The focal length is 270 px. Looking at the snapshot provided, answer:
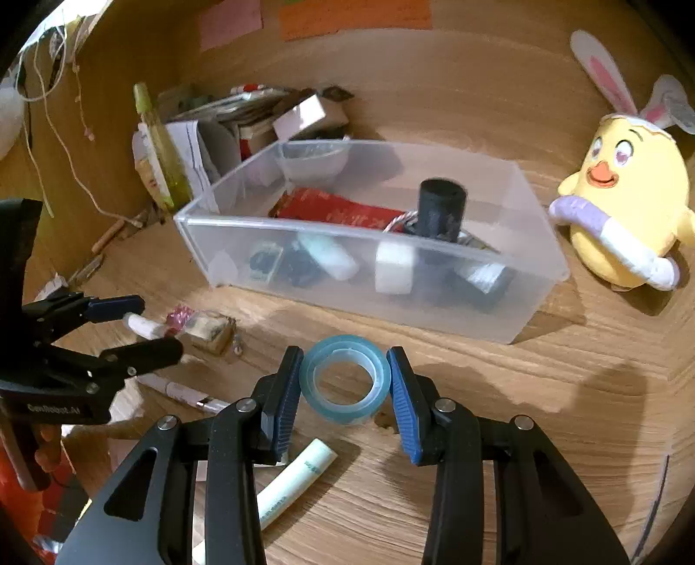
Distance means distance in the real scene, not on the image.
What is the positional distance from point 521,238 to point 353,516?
21.4cm

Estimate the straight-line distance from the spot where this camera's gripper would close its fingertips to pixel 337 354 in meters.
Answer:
0.014

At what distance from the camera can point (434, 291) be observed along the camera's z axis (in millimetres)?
146

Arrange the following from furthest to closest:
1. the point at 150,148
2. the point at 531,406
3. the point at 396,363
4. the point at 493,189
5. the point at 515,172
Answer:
1. the point at 150,148
2. the point at 493,189
3. the point at 515,172
4. the point at 531,406
5. the point at 396,363

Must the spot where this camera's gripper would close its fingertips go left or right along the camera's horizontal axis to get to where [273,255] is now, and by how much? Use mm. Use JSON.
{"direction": "left", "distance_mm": 46}

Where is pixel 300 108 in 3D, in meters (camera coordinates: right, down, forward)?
(-0.051, -0.216, 0.268)

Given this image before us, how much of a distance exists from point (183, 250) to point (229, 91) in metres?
0.304

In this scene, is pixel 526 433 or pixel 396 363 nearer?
pixel 526 433

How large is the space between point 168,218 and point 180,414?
320 mm

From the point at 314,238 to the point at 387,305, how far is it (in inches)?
2.51

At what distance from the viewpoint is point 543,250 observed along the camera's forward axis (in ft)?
0.425

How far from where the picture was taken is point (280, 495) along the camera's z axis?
0.100 meters

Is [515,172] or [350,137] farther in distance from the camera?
[350,137]

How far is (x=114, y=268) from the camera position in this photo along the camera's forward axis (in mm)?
278

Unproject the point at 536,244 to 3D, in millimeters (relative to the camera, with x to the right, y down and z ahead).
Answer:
(127, -29, 141)

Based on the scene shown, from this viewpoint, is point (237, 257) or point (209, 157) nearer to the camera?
point (237, 257)

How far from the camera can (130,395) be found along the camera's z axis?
0.500 feet

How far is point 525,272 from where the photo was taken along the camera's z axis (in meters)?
0.111

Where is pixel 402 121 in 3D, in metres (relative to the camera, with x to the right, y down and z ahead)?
(0.078, -0.218, 0.295)

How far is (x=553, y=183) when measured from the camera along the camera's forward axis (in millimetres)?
250

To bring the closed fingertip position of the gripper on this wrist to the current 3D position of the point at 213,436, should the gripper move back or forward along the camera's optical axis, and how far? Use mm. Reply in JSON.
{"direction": "back", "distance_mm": 71}

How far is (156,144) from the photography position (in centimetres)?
25.6

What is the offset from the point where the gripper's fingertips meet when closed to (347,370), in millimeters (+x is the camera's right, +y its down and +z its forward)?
(2, 15, 34)

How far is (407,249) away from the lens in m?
0.129

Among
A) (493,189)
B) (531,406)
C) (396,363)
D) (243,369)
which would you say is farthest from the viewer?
(493,189)

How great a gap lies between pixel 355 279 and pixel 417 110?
263 millimetres

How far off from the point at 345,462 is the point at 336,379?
0.052 meters
